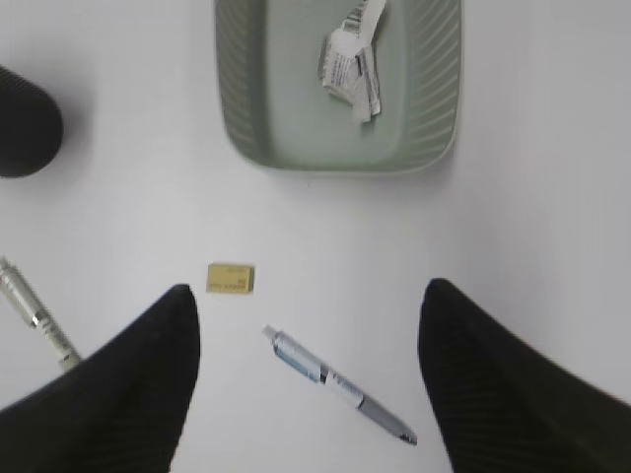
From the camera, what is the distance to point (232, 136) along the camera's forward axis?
29.9 centimetres

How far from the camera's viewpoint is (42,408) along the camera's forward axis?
70 mm

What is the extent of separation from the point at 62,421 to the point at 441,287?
8.0 centimetres

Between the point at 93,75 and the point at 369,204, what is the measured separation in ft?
0.77

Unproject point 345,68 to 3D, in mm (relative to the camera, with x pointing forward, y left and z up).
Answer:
(375, -22, 116)

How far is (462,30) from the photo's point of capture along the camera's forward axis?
311 mm

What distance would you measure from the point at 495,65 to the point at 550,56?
4.5cm

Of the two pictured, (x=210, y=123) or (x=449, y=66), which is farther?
(x=210, y=123)

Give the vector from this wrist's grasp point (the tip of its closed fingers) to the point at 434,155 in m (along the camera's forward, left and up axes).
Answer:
(0.185, -0.075, 0.065)

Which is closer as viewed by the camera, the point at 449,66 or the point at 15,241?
the point at 449,66

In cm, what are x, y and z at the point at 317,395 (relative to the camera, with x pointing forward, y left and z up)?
(37.9, -0.1, -13.9)

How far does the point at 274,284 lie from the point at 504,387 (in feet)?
1.02

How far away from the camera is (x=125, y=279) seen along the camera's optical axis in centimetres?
37.3

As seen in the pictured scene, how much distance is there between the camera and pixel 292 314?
37.9 centimetres

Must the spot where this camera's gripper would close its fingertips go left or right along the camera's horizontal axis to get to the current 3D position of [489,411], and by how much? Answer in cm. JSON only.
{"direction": "right", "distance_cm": 3.0}

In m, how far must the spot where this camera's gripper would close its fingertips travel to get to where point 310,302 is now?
0.26

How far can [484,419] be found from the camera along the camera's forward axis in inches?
3.34

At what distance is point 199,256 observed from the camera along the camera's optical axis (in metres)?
0.38

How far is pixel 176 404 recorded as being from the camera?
0.333ft

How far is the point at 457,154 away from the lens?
38.7cm

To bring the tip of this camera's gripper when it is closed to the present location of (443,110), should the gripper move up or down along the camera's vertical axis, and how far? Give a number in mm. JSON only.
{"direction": "up", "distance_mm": 97}

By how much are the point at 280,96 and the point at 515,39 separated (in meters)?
0.19

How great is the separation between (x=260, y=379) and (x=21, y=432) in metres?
0.33

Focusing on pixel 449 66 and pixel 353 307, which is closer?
pixel 449 66

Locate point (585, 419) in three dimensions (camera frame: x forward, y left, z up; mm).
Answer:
(66, -36, -27)
